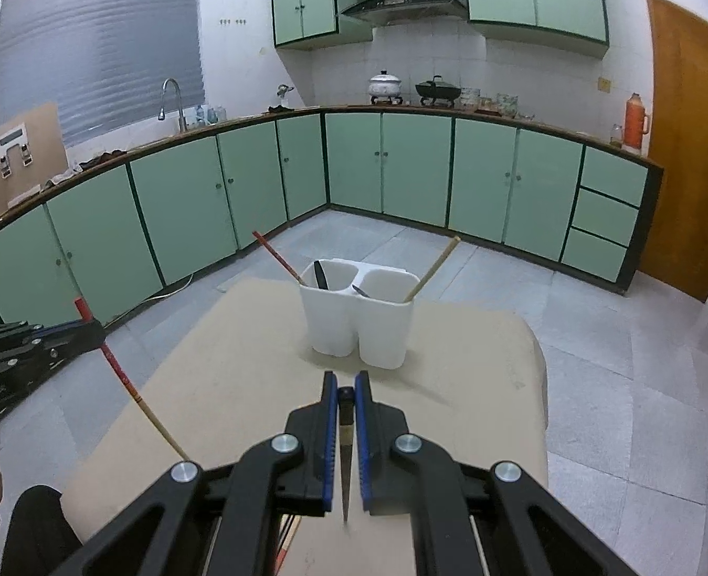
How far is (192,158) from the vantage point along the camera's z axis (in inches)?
54.62

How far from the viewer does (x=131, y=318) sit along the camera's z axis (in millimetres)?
1385

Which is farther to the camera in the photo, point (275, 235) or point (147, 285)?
point (275, 235)

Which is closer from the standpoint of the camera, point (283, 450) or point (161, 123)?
point (283, 450)

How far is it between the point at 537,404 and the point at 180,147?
1678mm

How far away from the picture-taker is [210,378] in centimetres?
43.4

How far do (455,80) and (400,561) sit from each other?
2.477 metres

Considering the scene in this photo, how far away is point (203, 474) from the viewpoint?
0.212 ft

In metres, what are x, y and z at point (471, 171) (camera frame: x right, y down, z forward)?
(0.666, -0.668, 1.668)

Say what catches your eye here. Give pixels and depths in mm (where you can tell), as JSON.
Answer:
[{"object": "white two-cup holder", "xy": [358, 322], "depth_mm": 422}, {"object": "dark chopstick", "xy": [345, 432]}]

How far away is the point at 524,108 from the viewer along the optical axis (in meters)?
1.682

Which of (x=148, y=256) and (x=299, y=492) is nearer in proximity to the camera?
(x=299, y=492)

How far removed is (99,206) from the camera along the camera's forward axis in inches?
42.41

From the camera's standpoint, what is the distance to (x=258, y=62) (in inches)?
78.42

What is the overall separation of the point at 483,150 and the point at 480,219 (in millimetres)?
419

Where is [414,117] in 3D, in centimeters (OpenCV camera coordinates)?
(35.9, -100.7, 169.2)

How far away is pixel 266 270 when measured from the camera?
1707 mm

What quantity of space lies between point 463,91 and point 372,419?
1.995m
